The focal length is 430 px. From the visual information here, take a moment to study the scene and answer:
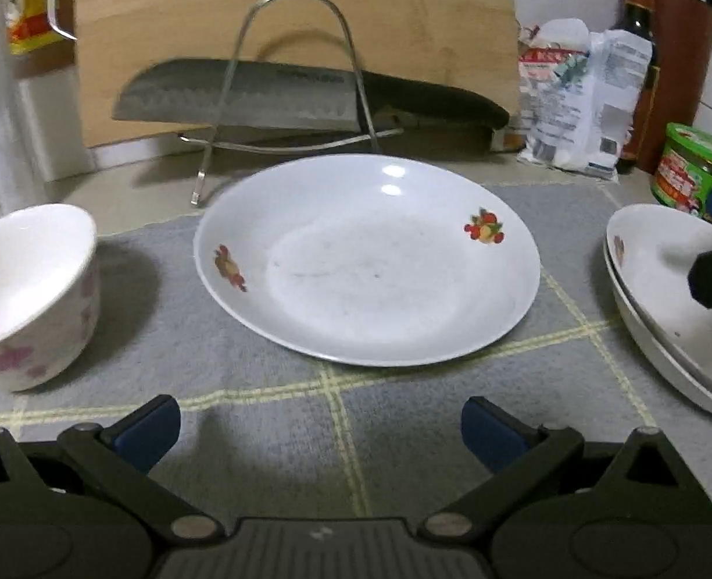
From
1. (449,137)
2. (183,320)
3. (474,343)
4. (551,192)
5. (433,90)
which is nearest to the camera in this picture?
(474,343)

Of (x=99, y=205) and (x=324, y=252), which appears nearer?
(x=324, y=252)

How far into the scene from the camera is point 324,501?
14.7 cm

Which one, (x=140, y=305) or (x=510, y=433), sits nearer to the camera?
(x=510, y=433)

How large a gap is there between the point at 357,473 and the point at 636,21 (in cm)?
47.0

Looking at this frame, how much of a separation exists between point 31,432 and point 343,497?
0.145 m

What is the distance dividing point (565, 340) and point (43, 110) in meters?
0.447

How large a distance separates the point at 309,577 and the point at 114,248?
26.7 centimetres

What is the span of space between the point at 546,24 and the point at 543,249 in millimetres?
281

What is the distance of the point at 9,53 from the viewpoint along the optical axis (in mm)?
208

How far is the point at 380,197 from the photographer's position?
0.942 feet

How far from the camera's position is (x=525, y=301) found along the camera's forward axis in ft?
0.625

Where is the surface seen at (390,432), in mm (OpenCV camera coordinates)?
(15, 59, 172)

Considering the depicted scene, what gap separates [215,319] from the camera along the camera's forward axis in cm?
21.3

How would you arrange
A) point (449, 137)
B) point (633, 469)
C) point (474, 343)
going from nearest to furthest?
point (633, 469) < point (474, 343) < point (449, 137)

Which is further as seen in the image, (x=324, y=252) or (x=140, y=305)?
(x=324, y=252)

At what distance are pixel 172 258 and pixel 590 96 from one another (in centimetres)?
38.6

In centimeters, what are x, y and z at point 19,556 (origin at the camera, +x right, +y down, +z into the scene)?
(-4.6, 3.8, 3.8)

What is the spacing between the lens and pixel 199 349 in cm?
19.8

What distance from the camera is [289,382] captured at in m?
0.188

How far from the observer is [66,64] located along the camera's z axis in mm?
283

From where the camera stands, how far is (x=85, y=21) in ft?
0.722

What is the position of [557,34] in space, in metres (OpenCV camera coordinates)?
(0.210, -0.257, 0.349)
